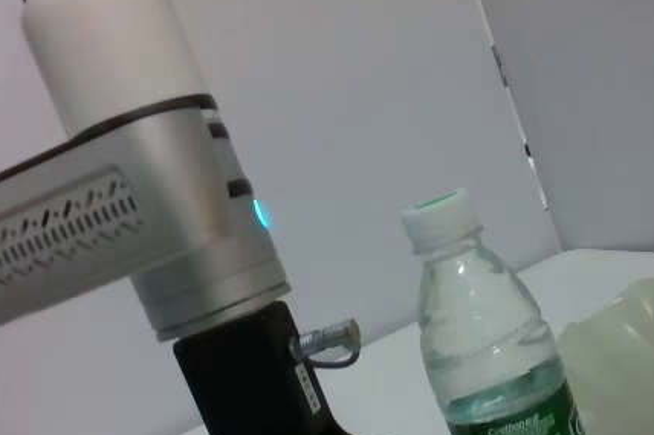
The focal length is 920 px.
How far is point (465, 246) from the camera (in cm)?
39.3
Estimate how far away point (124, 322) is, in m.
0.828
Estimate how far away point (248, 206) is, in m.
0.345
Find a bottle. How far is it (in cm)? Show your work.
Location: (495, 371)
Edges: (438, 402), (560, 362)
Size in pixels = sqrt((560 - 438)**2 + (402 - 362)**2) = 128 px
Physical size ~ 5.7 cm
Depth = focal length * physical size / size in pixels = 920 * 5.7 / 128 = 41.0 cm
